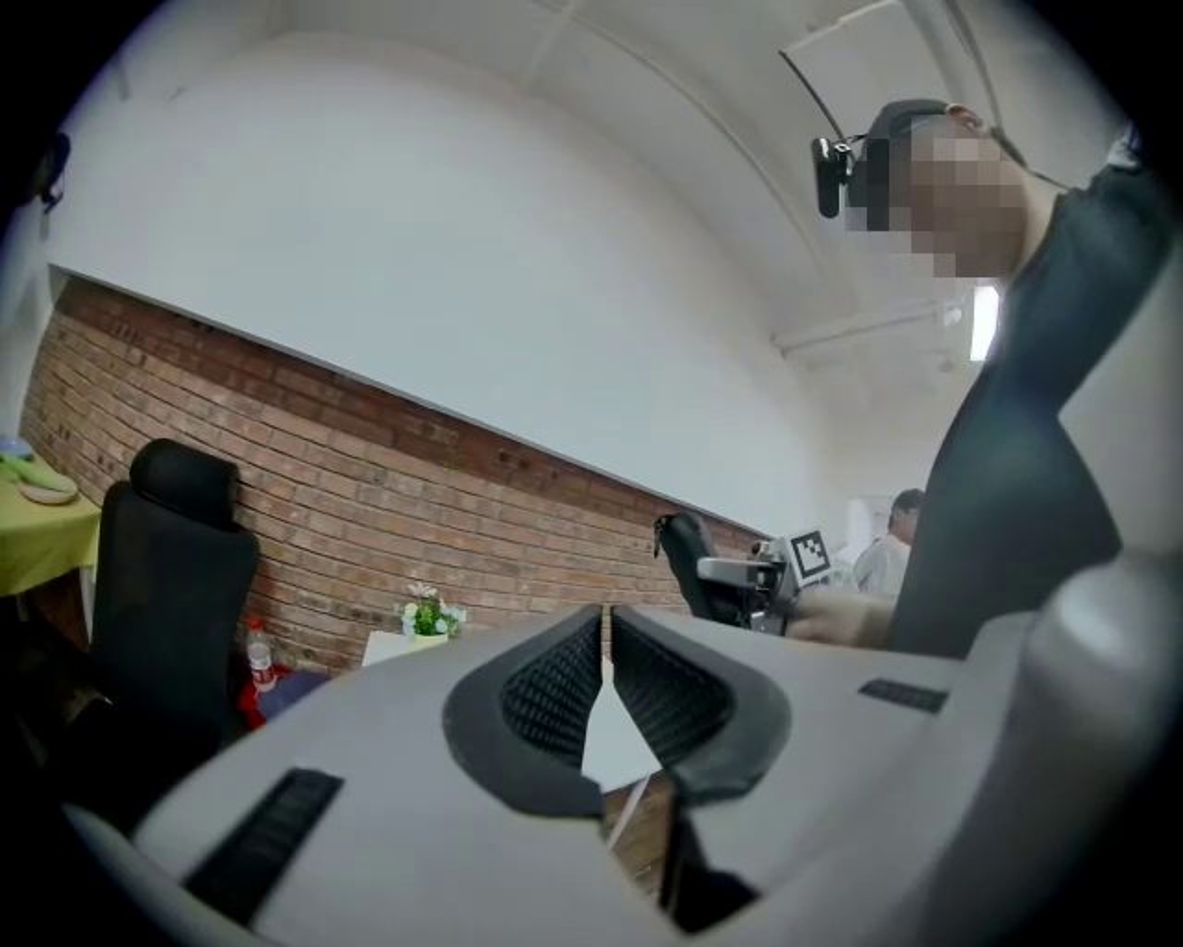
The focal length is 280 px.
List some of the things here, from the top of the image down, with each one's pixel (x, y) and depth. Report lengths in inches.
- black office chair: [681, 537], 12.9 in
- potted white flower plant: [427, 620], 24.7 in

